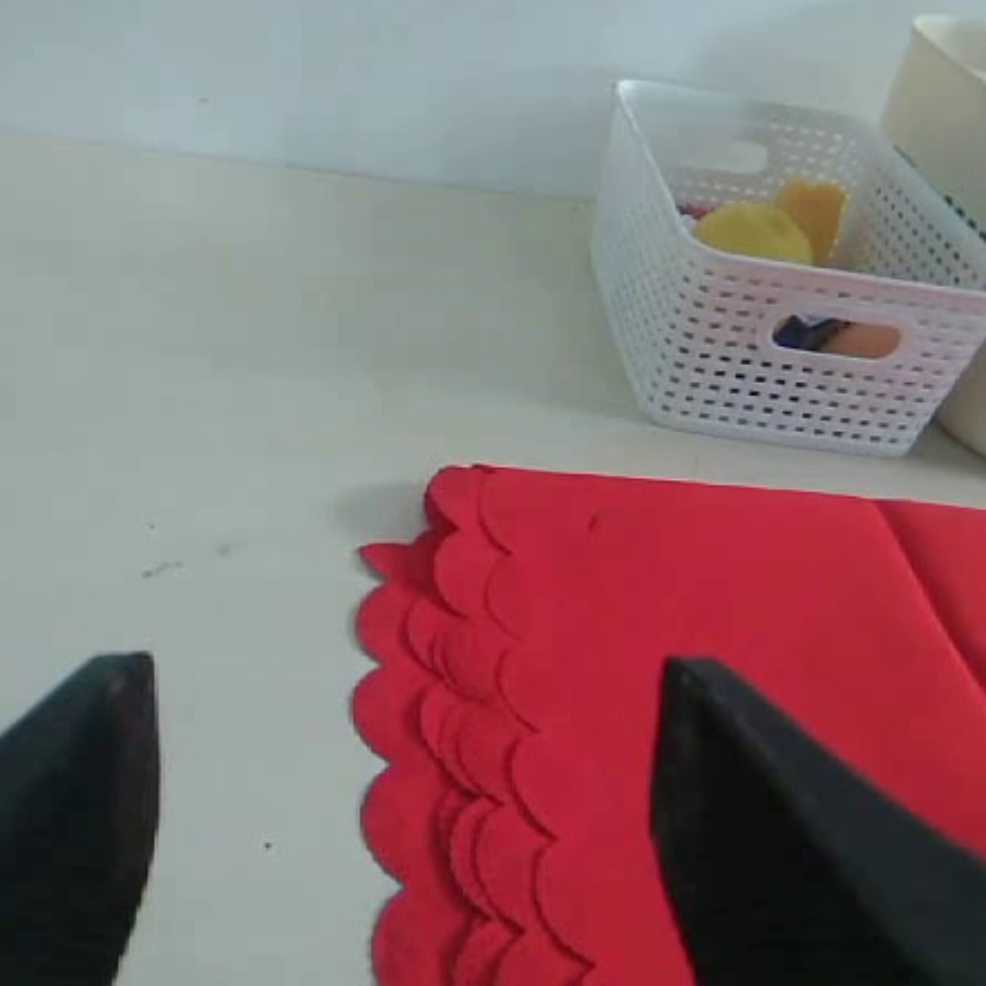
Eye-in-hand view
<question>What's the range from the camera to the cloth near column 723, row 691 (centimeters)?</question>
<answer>10.6 cm</answer>
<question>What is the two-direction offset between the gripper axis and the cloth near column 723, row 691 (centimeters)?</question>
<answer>right by 2.9 cm and up by 1.2 cm</answer>
